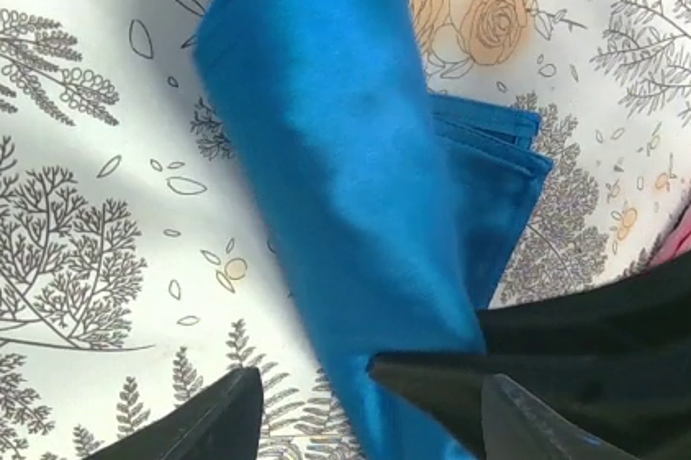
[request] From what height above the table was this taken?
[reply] It's 163 mm up.
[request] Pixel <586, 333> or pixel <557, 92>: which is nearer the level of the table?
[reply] It's pixel <557, 92>.
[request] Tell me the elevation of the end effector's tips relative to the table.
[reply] I'd estimate 70 mm.
